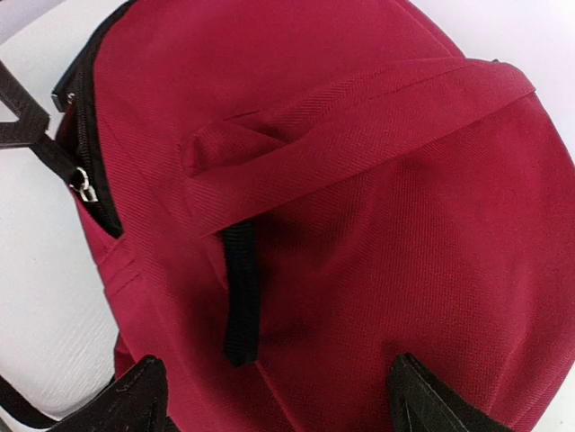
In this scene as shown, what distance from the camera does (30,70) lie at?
269 millimetres

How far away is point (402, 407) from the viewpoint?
8.4 centimetres

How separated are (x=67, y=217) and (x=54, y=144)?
0.414 ft

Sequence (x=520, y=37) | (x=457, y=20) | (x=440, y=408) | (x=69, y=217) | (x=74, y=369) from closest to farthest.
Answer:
(x=440, y=408) → (x=74, y=369) → (x=69, y=217) → (x=520, y=37) → (x=457, y=20)

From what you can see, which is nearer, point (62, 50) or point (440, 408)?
point (440, 408)

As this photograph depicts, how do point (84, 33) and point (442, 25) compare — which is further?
point (442, 25)

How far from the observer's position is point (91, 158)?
0.429ft

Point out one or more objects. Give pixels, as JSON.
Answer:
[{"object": "red carry handle", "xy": [359, 117]}]

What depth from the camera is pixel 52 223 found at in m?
0.22

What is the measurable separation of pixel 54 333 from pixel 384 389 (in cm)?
23.5

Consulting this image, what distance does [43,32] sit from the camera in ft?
0.97

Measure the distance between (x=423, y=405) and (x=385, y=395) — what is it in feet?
0.09

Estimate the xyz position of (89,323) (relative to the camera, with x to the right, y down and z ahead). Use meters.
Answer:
(-0.147, 0.081, 0.196)

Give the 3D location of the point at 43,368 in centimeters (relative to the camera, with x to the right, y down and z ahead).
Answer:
(-18.8, 12.0, 17.4)

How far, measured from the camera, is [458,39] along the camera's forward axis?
0.41 metres

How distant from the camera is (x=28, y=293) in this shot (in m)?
0.19

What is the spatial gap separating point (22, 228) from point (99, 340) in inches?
4.92

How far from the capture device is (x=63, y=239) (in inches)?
8.43
